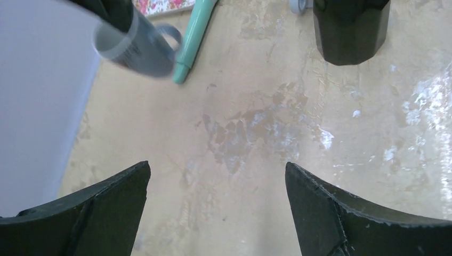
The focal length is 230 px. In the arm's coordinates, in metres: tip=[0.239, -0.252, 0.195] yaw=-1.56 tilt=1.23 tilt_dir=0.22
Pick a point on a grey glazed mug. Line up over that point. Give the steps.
Grey glazed mug: at (138, 50)
Going straight down, the gripper lands at: (290, 188)
Gap right in the picture ~ -0.118 m
Gap up in the picture ~ 0.146 m
Picture right, in the arm's axes = (cos(yaw), sin(yaw)) = (cos(-1.56), sin(-1.56)) = (0.011, -1.000)
Picture up, in the arm's axes = (-sin(yaw), cos(yaw)) = (1.000, 0.011)
Move = gap right * picture right + gap up * picture up = -0.118 * (0.011, -1.000) + 0.146 * (1.000, 0.011) = (0.145, 0.120) m
New position = tip + move = (0.239, -0.252) + (0.145, 0.120) = (0.384, -0.132) m
Length of the move = sqrt(0.145**2 + 0.120**2) = 0.188 m
Lined up already (within 0.02 m)? 0.188 >= 0.02, so no
